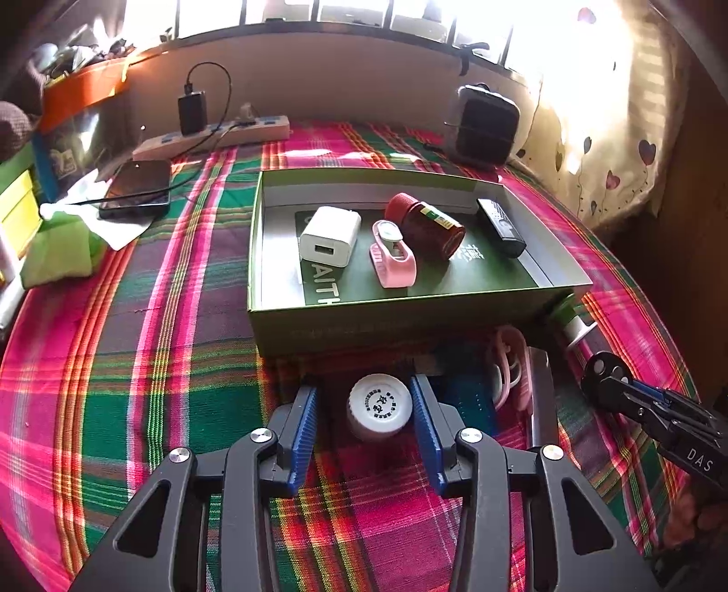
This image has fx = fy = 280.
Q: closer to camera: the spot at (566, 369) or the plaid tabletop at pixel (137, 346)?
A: plaid tabletop at pixel (137, 346)
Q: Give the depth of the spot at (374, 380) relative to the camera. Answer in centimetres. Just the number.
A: 11.8
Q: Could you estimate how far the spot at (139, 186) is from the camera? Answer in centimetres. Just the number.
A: 19.8
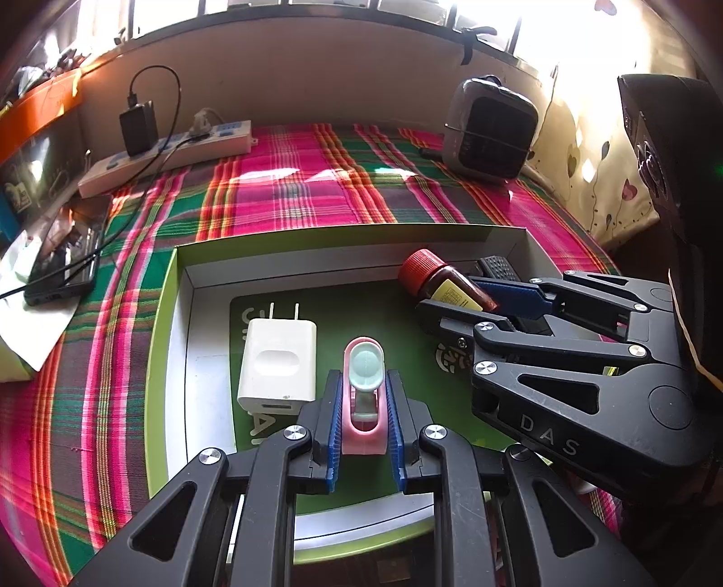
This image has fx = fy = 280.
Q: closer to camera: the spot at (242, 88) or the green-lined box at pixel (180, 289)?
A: green-lined box at pixel (180, 289)
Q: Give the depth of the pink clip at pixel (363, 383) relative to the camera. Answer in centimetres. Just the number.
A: 10.7
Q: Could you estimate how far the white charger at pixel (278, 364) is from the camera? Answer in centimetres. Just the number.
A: 11.0
